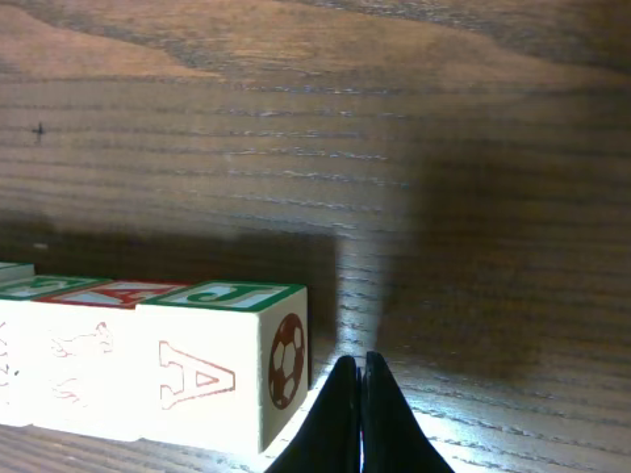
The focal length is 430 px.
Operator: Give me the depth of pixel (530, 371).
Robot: Depth: 96 mm.
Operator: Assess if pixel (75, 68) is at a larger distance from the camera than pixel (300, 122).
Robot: Yes
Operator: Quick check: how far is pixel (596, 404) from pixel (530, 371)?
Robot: Estimated: 16 mm.
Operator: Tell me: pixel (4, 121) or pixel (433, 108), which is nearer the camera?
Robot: Pixel (433, 108) is closer to the camera.
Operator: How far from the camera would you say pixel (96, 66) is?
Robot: Looks like 128 mm.
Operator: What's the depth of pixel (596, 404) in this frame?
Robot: Roughly 92 mm.
